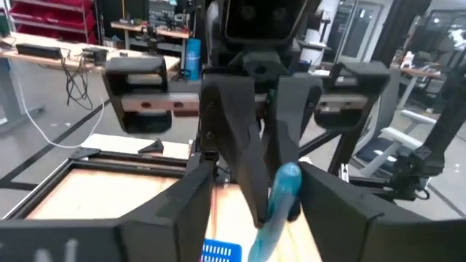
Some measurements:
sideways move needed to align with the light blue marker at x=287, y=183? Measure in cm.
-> 1.1 cm right
